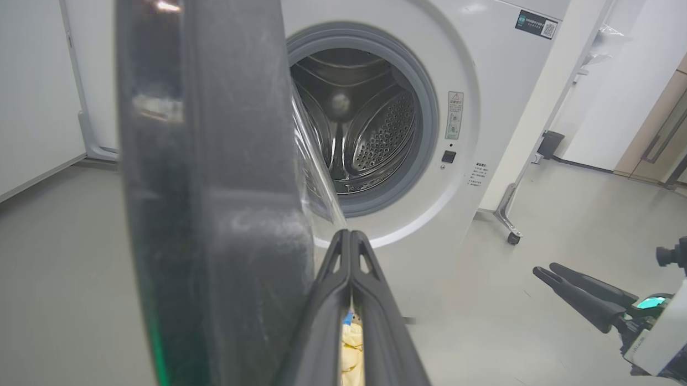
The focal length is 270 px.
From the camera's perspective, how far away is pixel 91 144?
0.91 m

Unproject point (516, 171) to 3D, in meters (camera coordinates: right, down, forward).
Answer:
(0.726, -0.089, 1.125)

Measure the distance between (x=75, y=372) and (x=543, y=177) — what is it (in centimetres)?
268.5

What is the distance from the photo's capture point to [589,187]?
7.042 ft

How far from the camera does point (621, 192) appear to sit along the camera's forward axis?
222.1 cm

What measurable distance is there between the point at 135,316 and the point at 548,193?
7.337 ft

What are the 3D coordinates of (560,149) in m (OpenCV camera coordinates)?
(2.282, -0.456, 2.786)

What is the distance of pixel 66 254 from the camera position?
0.66 metres

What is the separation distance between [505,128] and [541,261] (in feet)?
2.95

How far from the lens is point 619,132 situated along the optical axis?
2.62 m

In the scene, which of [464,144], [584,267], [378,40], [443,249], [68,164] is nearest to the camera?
[378,40]

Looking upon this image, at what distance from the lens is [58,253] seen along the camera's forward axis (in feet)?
2.17

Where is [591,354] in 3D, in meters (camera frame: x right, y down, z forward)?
(0.665, 0.435, 0.696)

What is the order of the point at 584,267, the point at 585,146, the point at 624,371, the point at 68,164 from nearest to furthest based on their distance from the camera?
the point at 624,371 < the point at 68,164 < the point at 584,267 < the point at 585,146

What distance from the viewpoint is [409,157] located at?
0.47m

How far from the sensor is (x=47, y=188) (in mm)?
861

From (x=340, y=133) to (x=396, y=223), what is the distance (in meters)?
0.21

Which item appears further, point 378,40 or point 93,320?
point 93,320

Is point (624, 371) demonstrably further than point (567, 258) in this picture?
No

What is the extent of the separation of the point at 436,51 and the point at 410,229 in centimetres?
31.0

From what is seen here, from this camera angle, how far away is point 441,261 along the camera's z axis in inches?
22.06

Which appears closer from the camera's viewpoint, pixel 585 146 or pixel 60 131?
pixel 60 131

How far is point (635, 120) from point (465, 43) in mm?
3530
